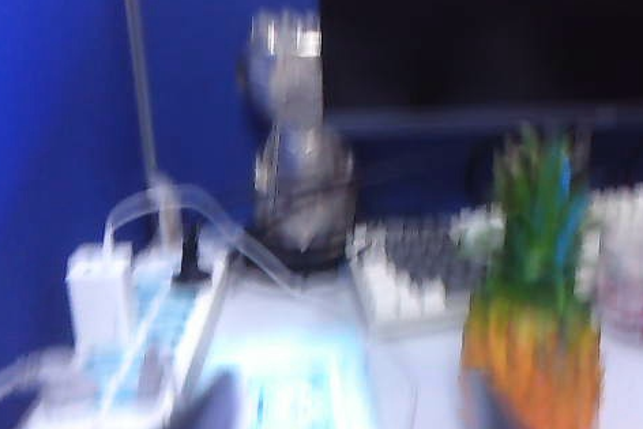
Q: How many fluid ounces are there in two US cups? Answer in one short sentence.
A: Two US cups hold 16 fluid ounces.
Q: What is the lateral distance, with direction, from the gripper tips to the pineapple seen at (536, 357)? [centimetres]
A: right by 8.8
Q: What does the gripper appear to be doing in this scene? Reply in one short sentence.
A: It seems to be moving over a cluttered desk, though which item it's going for isn't clear.
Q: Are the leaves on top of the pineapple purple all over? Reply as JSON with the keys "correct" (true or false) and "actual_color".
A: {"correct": false, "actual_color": "mostly green"}
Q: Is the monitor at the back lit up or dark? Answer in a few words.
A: Dark, showing no picture
Q: Depth of the pineapple seen at (536, 357) from the viewer? [centimetres] Digits only.
A: 40.2
